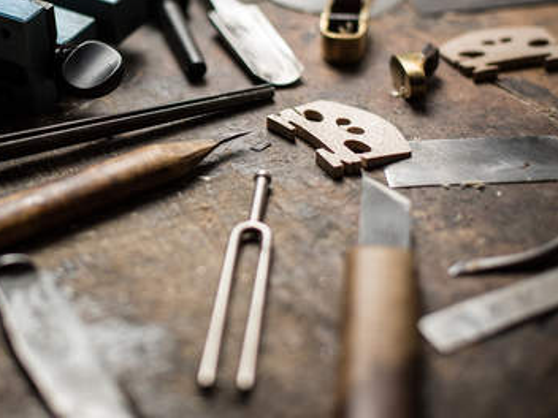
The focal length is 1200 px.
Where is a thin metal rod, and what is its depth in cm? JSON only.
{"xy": [57, 135], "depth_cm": 39.3}
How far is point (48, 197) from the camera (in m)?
0.36
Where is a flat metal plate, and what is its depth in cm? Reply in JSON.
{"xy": [484, 162], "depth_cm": 38.9}
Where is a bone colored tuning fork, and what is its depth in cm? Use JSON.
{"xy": [256, 300], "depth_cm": 34.6}
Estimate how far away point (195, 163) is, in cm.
38.5
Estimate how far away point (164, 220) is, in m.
0.37
